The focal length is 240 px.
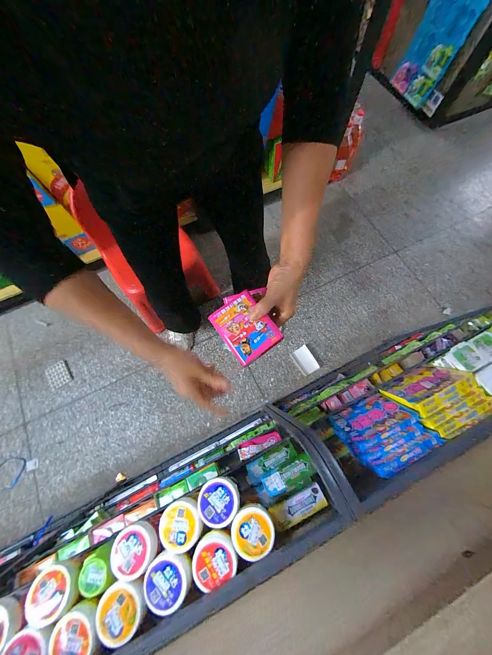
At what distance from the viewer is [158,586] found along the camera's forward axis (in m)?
0.285

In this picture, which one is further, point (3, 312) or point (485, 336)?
point (3, 312)

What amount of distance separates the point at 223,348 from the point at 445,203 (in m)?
1.597

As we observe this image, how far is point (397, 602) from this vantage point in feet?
0.634

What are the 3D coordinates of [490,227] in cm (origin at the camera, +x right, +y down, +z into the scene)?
(136.5, -55.6, 131.2)

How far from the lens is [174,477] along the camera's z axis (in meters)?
0.586

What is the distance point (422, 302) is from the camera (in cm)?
118.7

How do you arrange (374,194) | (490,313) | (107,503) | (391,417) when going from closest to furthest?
(391,417)
(490,313)
(107,503)
(374,194)

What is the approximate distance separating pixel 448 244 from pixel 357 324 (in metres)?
0.745

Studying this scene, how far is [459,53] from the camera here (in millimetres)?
1293

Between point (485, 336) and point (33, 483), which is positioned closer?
point (485, 336)

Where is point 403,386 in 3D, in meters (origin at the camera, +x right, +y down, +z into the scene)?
(0.274, 0.103, 0.408)

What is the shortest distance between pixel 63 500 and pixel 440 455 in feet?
4.354

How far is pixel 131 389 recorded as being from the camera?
1086 mm

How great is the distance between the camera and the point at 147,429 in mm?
1037

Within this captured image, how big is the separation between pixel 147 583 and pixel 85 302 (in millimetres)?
366

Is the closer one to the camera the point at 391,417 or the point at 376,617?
the point at 376,617

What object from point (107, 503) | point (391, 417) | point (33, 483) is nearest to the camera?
point (391, 417)

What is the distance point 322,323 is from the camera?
3.842 ft

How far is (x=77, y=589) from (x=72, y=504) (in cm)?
93.6

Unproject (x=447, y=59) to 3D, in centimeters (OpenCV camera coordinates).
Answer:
(114.5, -152.8, 133.8)

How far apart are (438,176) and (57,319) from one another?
2.436 m

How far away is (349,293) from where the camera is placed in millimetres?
1228
